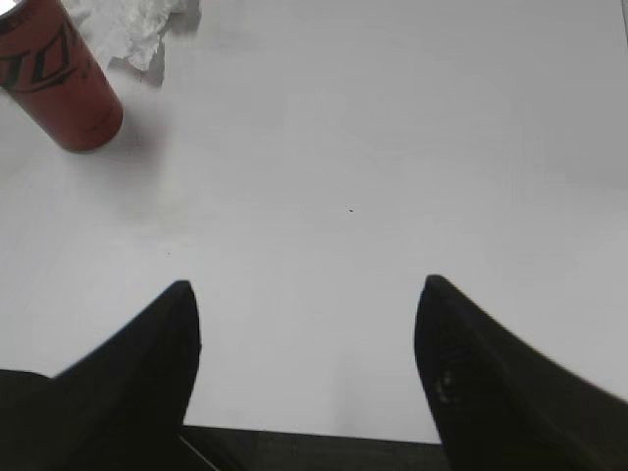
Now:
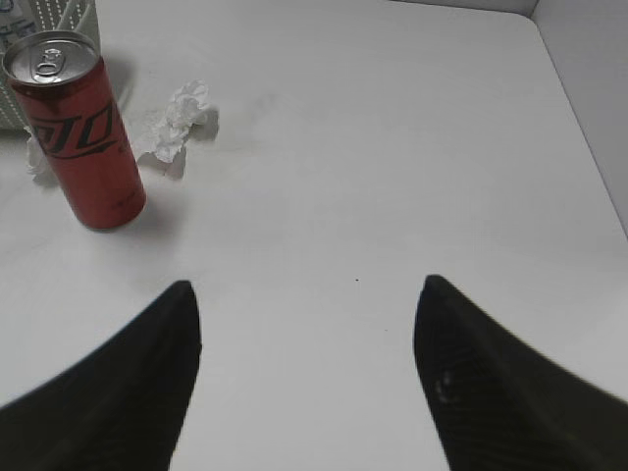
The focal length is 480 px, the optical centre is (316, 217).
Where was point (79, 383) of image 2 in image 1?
on the gripper
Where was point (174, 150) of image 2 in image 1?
[149, 53]
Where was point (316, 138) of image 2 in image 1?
[312, 30]
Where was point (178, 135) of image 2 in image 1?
[153, 31]
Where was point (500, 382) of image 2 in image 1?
on the gripper
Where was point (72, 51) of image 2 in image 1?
out of view
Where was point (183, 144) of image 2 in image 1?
[161, 41]
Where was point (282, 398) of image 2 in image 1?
[271, 330]
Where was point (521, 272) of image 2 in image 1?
[522, 199]
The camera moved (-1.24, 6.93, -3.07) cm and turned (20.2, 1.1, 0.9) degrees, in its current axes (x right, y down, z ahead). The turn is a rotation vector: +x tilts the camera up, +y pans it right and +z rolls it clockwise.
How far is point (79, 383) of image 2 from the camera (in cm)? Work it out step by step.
In image 1: it moves with the camera, so can't triangulate
Depth by eye: about 7.6 cm
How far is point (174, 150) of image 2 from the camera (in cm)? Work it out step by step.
In image 1: (149, 53)
Lens distortion: small
Corrected for the turn = (149, 53) rotated by (-20.2, -1.1, -0.9) degrees = (147, 230)
Shift in y = 230 - 150 = 80 px
Pixels from centre = 230 - 217 = 13 px
Depth = (focal length * move down - pixels from centre * move ahead) / shift = (480 * 6.93 - 13 * (-3.07)) / 80 = (3326.4 - (-39.91)) / 80 = 3366.31 / 80 = 42.1 cm
